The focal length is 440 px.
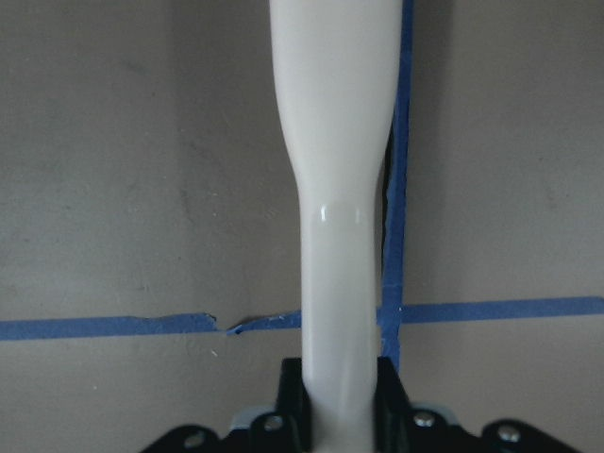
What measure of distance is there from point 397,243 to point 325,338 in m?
0.078

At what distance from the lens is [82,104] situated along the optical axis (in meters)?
0.176

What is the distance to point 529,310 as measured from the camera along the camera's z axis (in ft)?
0.693

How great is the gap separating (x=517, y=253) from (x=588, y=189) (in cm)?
4.1

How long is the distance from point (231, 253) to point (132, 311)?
0.179 ft

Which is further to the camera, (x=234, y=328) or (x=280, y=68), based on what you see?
(x=234, y=328)

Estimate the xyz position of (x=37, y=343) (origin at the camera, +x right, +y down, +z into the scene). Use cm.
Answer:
(-12.5, 5.4, 20.5)

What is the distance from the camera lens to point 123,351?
208 mm

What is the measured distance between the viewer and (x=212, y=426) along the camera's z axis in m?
0.222

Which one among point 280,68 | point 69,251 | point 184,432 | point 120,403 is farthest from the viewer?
point 120,403

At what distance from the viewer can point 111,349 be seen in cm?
20.7

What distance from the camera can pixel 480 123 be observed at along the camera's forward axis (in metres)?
0.185

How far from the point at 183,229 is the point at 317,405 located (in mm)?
97

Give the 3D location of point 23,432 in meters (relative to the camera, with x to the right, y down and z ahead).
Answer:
(-0.140, 0.103, 0.218)

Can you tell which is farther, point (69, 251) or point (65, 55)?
point (69, 251)

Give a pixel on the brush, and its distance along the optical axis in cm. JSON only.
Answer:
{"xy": [334, 142], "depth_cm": 13.4}

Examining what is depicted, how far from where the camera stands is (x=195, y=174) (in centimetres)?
18.6

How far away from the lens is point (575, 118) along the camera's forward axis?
7.33 inches
